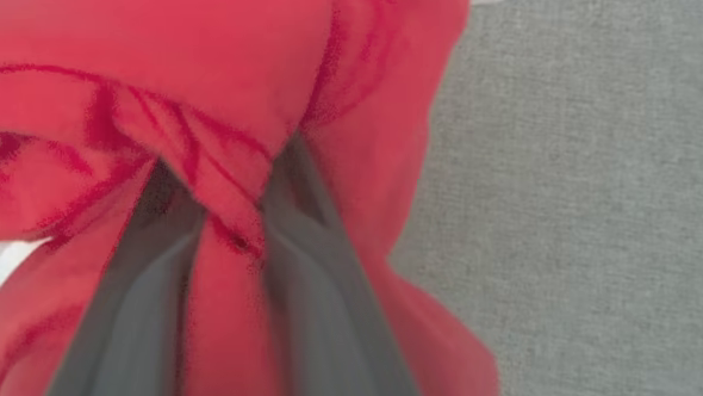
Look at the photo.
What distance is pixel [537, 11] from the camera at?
Approximately 21.5 centimetres.
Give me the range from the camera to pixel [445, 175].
Approximately 21.1 centimetres.
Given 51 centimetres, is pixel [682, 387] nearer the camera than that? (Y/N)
Y.
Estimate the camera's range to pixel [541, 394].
Approximately 20.7 centimetres.
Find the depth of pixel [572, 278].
Approximately 20.8 centimetres.
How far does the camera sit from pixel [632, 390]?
Approximately 20.7 centimetres.
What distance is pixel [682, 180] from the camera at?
Approximately 21.0 centimetres.
